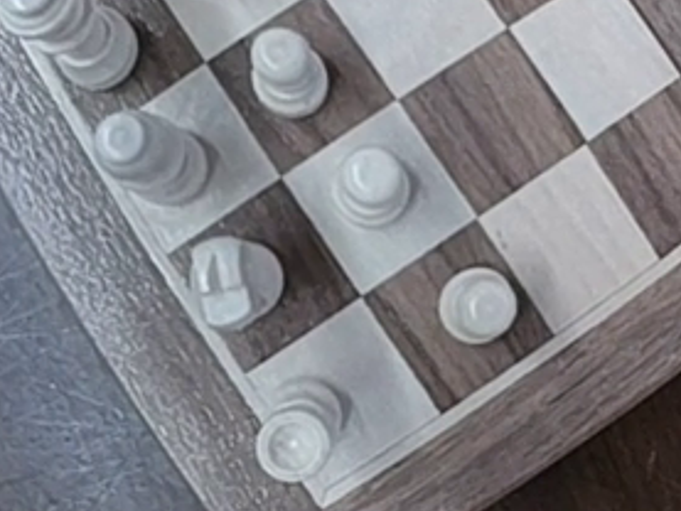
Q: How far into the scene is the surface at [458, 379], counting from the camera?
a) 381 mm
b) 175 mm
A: b
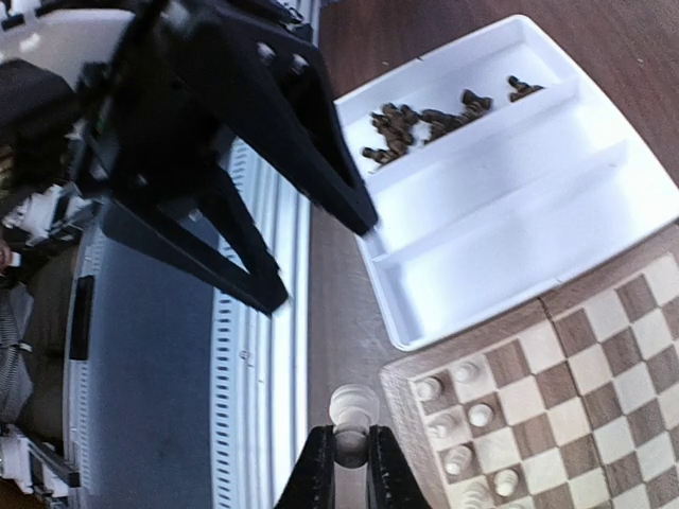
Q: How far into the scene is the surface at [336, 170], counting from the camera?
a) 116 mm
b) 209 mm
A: a
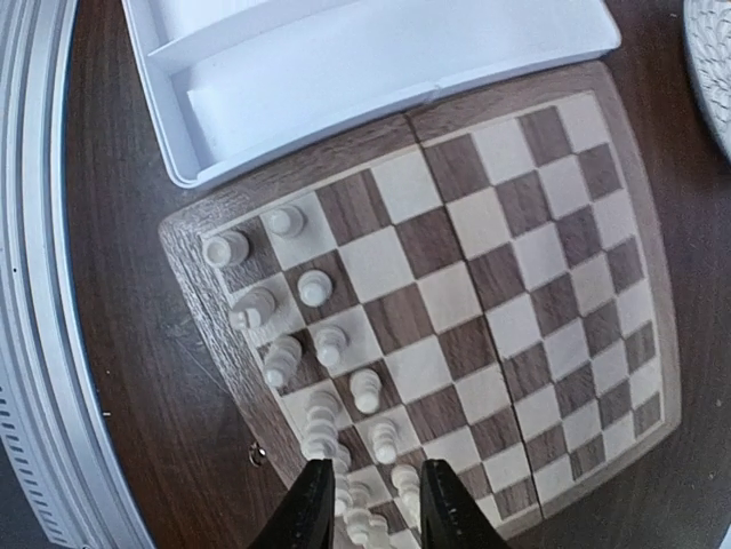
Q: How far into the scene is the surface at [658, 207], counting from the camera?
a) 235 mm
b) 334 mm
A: a
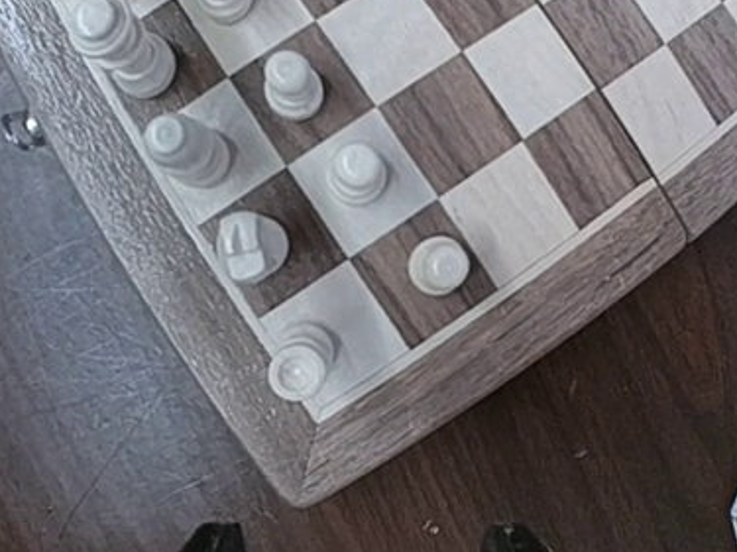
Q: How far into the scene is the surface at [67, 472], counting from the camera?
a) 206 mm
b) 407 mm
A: a
